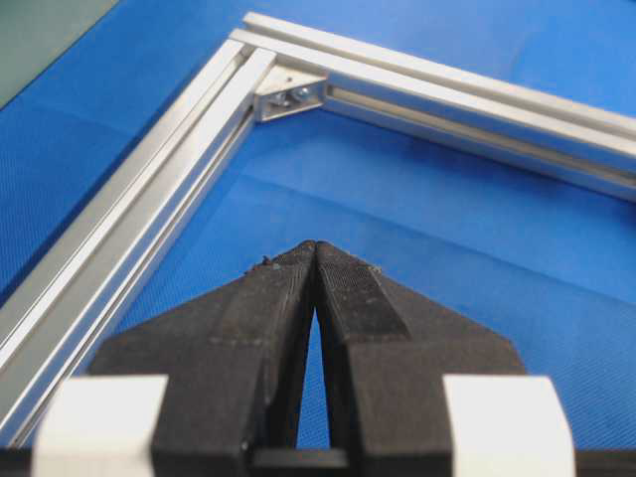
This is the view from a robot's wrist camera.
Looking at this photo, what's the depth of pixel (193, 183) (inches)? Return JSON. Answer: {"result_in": 11.4}
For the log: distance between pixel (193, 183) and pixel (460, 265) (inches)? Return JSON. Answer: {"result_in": 5.0}
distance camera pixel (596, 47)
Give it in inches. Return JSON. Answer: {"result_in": 15.6}
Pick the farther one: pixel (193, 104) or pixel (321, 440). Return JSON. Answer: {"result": "pixel (193, 104)"}
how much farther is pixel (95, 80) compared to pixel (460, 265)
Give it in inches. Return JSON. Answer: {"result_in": 2.8}
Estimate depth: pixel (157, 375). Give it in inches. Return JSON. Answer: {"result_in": 2.9}
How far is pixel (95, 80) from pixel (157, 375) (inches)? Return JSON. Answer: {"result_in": 12.3}
